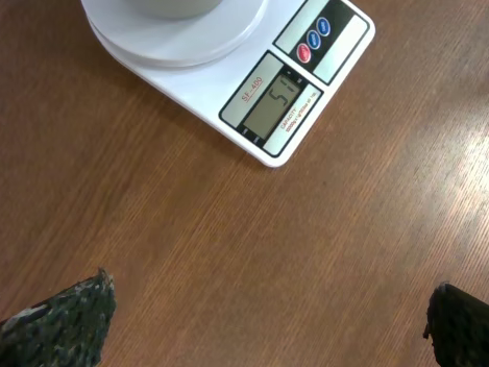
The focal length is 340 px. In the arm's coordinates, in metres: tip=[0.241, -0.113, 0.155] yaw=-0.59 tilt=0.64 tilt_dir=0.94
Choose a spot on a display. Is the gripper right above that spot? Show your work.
Display: pixel (282, 94)
Going straight down, the gripper lands at: (269, 262)
Gap right in the image: about 0.008 m
Gap up in the image: about 0.128 m
Image right, in the arm's axes = (cos(yaw), sin(yaw)) = (cos(-0.59), sin(-0.59)) = (0.831, -0.556)
Image up, in the arm's axes = (-sin(yaw), cos(yaw)) = (0.556, 0.831)
Move = gap right * image right + gap up * image up = 0.008 * (0.831, -0.556) + 0.128 * (0.556, 0.831) = (0.078, 0.102) m
Target = tip + move = (0.241, -0.113) + (0.078, 0.102) = (0.319, -0.011) m
Distance to move = sqrt(0.078^2 + 0.102^2) = 0.128 m
Lined up (within 0.02 m)? 0.128 >= 0.02, so no
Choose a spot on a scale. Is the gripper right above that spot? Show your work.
Scale: pixel (251, 63)
Going straight down, the gripper lands at: (269, 262)
Gap right in the image: about -0.016 m
Gap up in the image: about 0.152 m
Image right, in the arm's axes = (cos(yaw), sin(yaw)) = (cos(-0.59), sin(-0.59)) = (0.831, -0.556)
Image up, in the arm's axes = (-sin(yaw), cos(yaw)) = (0.556, 0.831)
Move = gap right * image right + gap up * image up = -0.016 * (0.831, -0.556) + 0.152 * (0.556, 0.831) = (0.071, 0.135) m
Target = tip + move = (0.241, -0.113) + (0.071, 0.135) = (0.312, 0.022) m
Distance to move = sqrt(0.071^2 + 0.135^2) = 0.153 m
Lined up (within 0.02 m)? 0.153 >= 0.02, so no
